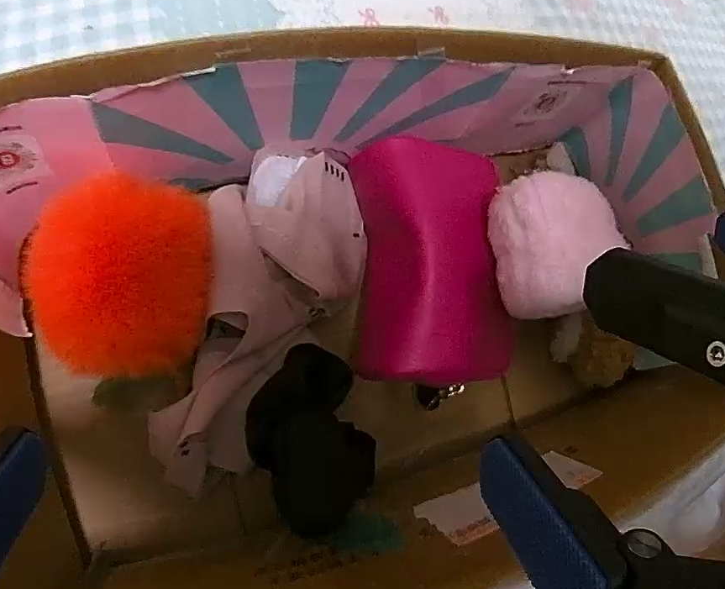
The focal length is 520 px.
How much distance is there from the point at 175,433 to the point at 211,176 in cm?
10.1

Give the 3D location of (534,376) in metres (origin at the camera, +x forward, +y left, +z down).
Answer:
(0.249, -0.088, 0.040)

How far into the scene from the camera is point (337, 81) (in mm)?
160

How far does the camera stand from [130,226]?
14.9cm

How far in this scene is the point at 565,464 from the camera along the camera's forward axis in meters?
0.180

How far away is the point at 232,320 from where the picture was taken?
6.79 inches

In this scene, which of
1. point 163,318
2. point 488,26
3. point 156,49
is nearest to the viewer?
point 156,49

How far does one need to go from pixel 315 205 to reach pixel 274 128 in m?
0.036

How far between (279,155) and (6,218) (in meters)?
0.110

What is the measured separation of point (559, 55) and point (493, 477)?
0.155m

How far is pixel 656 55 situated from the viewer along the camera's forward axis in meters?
0.190

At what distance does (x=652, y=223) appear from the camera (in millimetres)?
228

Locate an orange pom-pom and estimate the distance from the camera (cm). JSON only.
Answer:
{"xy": [118, 269], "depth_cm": 14.4}

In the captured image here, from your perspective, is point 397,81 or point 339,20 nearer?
point 397,81

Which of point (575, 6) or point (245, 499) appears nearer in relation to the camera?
point (245, 499)

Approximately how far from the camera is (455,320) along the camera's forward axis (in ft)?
0.614

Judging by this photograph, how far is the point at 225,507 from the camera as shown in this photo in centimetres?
19.5

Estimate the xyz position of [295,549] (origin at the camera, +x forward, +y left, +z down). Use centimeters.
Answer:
(16.1, 2.0, 8.7)

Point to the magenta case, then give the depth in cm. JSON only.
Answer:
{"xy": [429, 265], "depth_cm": 18.4}
